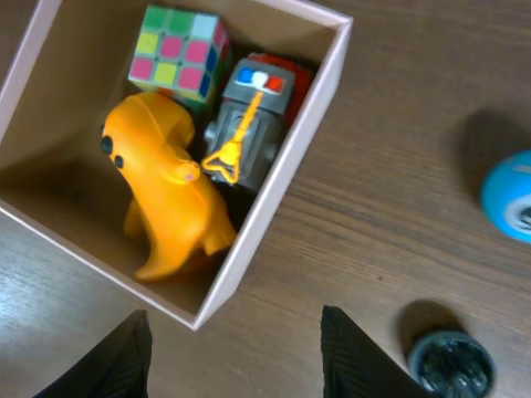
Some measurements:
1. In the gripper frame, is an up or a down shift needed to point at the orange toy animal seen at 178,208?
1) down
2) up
1)
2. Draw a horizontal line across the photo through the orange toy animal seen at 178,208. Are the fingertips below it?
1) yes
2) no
1)
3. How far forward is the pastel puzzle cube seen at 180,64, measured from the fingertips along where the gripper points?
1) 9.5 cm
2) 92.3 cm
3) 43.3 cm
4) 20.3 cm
4)
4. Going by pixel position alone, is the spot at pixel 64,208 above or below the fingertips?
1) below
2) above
2)
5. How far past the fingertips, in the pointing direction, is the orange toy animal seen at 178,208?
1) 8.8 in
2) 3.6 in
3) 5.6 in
3)
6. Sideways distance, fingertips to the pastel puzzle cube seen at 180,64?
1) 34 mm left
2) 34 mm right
1)
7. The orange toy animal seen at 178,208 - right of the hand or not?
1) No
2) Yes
1)
